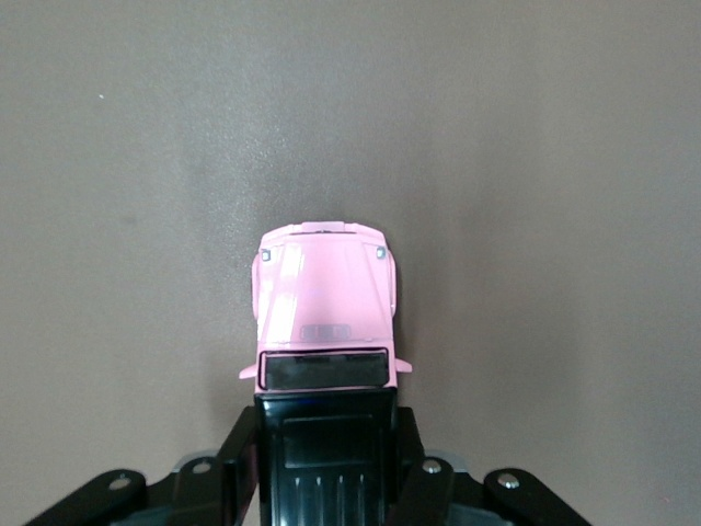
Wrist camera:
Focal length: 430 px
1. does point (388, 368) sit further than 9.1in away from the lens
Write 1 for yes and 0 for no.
0
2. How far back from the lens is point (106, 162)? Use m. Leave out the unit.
0.167
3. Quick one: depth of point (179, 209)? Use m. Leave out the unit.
0.169
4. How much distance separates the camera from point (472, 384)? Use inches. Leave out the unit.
7.0
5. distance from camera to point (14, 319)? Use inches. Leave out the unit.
6.7
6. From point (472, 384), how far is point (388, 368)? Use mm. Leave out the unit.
63
